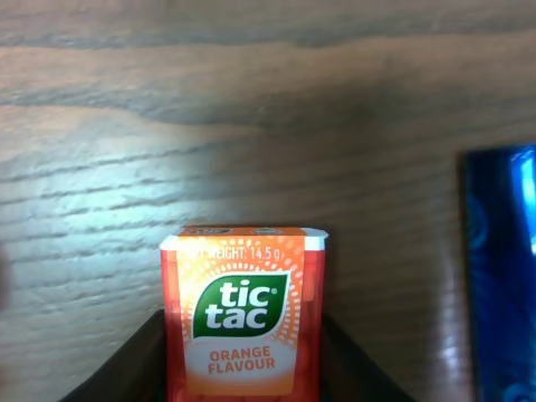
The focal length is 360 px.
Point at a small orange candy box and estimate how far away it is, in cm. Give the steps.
Location: (241, 273)
Endpoints: (165, 314), (321, 314)
Size in pixels = 321 - 165 = 156 px
Physical size ≈ 3.6 cm
Distance = focal length * physical size / size in pixels = 360 * 3.6 / 156 = 8.3 cm
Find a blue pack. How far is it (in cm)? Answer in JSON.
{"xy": [532, 183], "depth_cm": 7.9}
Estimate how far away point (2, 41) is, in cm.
9.7
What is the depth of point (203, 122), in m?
0.099
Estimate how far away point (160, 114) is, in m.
0.099
